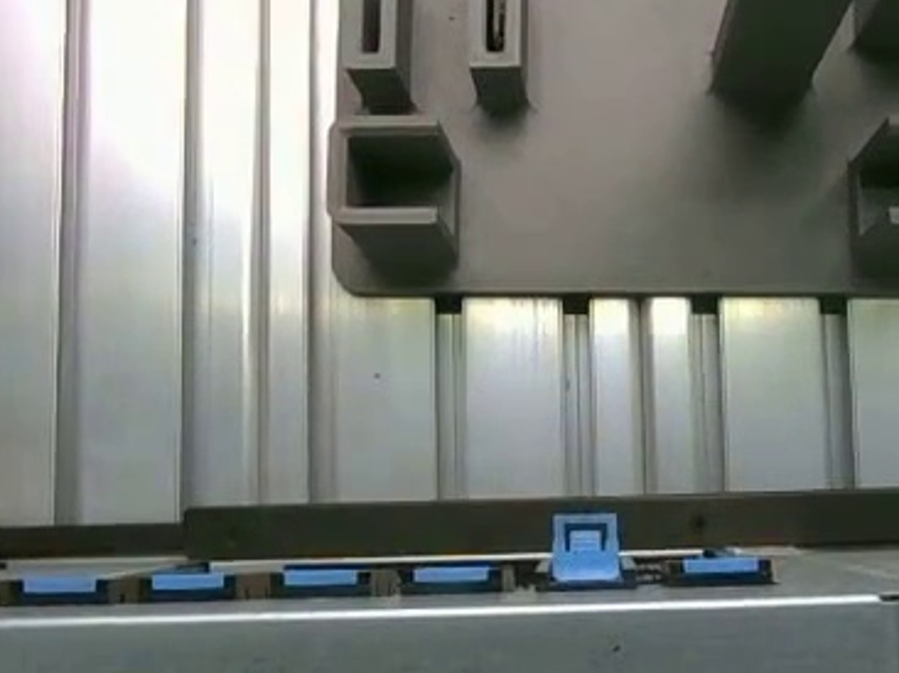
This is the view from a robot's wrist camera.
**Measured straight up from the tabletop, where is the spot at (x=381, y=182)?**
Its height is 0.015 m.

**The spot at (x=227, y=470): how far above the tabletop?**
It's 0.000 m up.

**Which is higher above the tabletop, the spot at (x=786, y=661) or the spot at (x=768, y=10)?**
The spot at (x=786, y=661) is higher.

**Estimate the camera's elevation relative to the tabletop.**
It's 0.303 m up.

